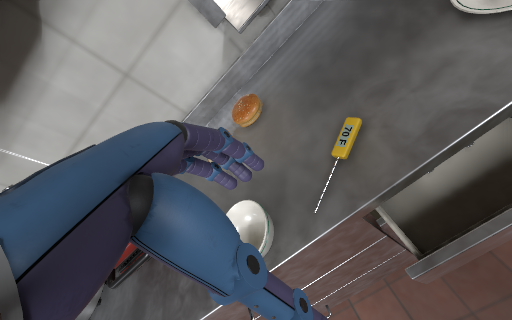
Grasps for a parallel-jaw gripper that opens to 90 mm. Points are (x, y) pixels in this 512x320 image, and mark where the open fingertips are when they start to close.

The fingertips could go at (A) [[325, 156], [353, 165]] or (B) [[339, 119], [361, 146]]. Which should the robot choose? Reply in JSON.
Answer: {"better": "A", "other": "slips"}

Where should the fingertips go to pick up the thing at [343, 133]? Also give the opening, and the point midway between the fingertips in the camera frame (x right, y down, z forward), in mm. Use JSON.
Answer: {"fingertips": [[334, 134], [355, 162]], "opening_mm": 85, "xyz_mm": [179, -25, 466]}

